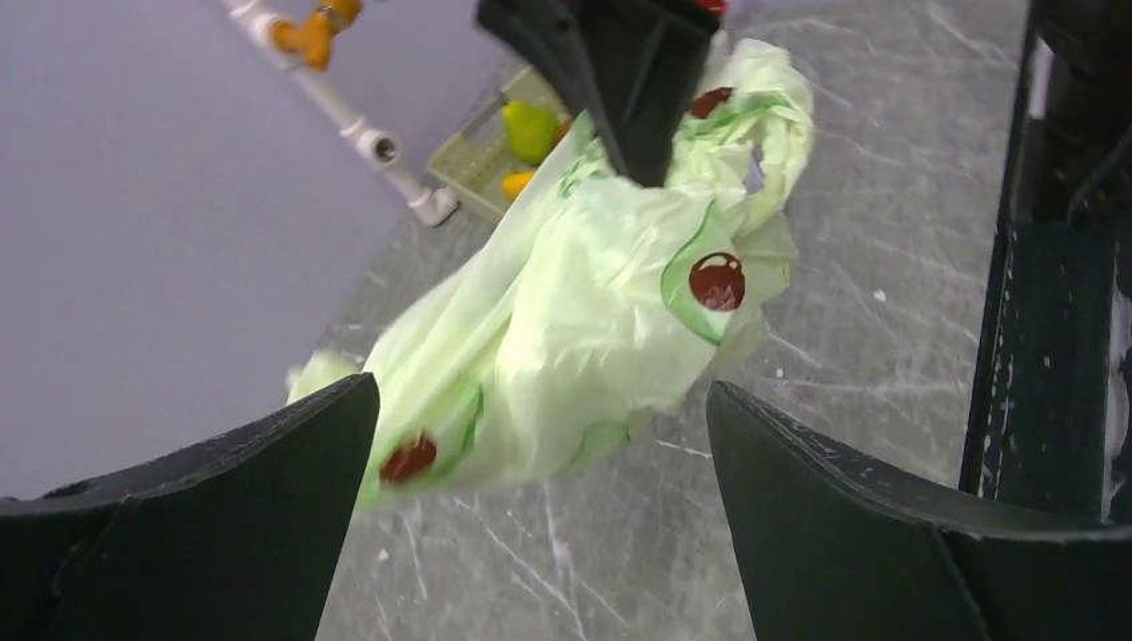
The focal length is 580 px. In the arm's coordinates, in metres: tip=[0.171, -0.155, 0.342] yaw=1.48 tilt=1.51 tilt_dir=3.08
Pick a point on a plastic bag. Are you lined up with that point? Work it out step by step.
Plastic bag: pixel (559, 343)
Going straight down, the gripper lands at: (753, 607)
Gap right in the picture ≈ -0.011 m
Gap up in the picture ≈ 0.039 m
Picture right, in the arm's axes = (cos(yaw), sin(yaw)) = (cos(1.48), sin(1.48)) = (0.091, 0.996)
Picture up, in the arm's axes = (-sin(yaw), cos(yaw)) = (-0.996, 0.091)
Move = gap right × picture right + gap up × picture up = -0.011 × (0.091, 0.996) + 0.039 × (-0.996, 0.091) = (-0.040, -0.007) m
New position = tip + move = (0.171, -0.155) + (-0.040, -0.007) = (0.131, -0.162) m
Length of the move = √((-0.040)² + (-0.007)²) = 0.041 m
Lined up (within 0.02 m)? 0.041 ≥ 0.02, so no
